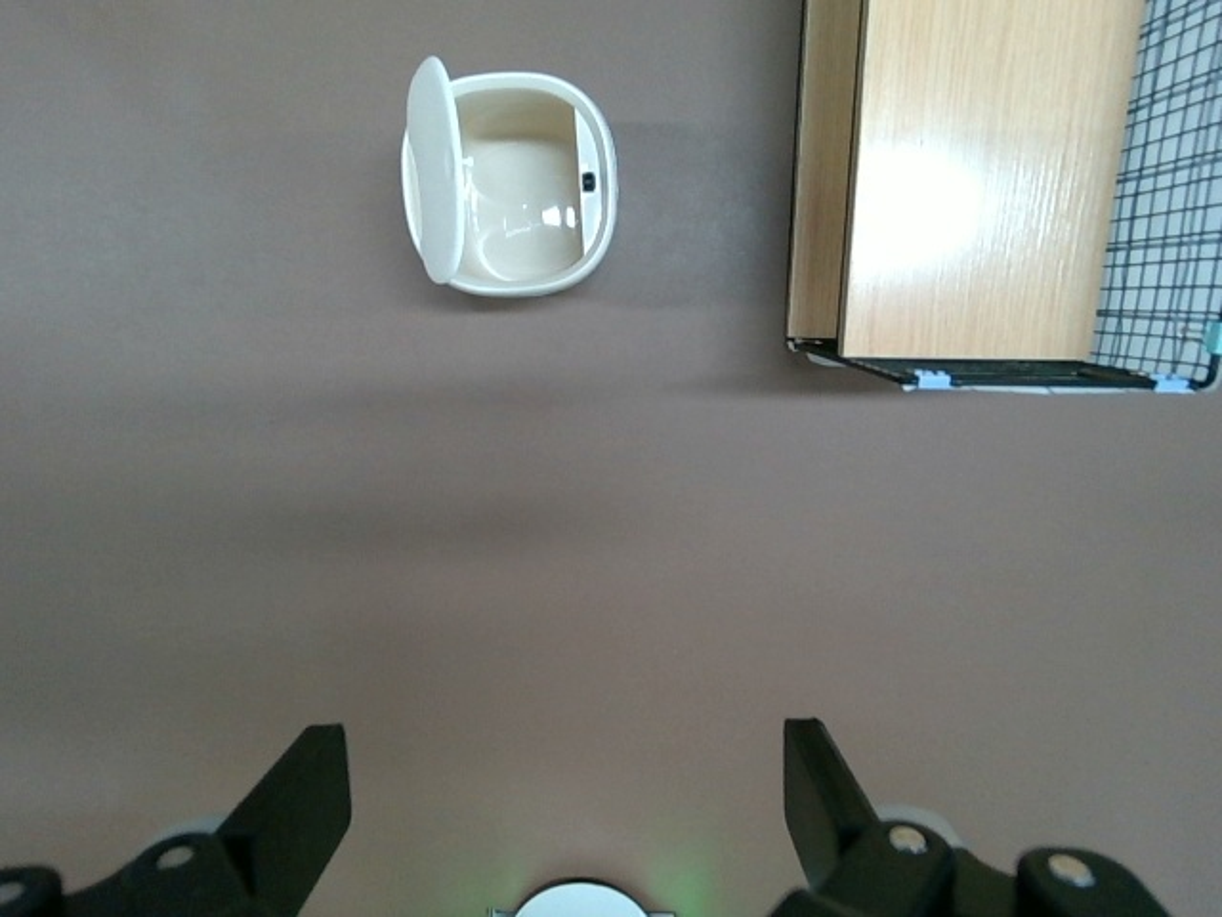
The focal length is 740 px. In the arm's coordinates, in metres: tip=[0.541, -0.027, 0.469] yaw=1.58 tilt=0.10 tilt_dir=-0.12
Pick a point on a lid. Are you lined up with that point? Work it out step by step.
Lid: pixel (434, 148)
Spot straight below the gripper: (617, 395)
Gap right in the image ≈ -0.099 m
Gap up in the image ≈ 0.170 m
Image right, in the arm's axes = (cos(yaw), sin(yaw)) = (cos(1.58), sin(1.58)) = (-0.009, 1.000)
Image up, in the arm's axes = (-sin(yaw), cos(yaw)) = (-1.000, -0.009)
Move = gap right · image right + gap up · image up = -0.099 · (-0.009, 1.000) + 0.170 · (-1.000, -0.009) = (-0.169, -0.101) m
Target = tip + move = (0.541, -0.027) + (-0.169, -0.101) = (0.372, -0.128) m
Length of the move = √((-0.169)² + (-0.101)²) = 0.197 m
Lined up (within 0.02 m)? 0.197 ≥ 0.02, so no
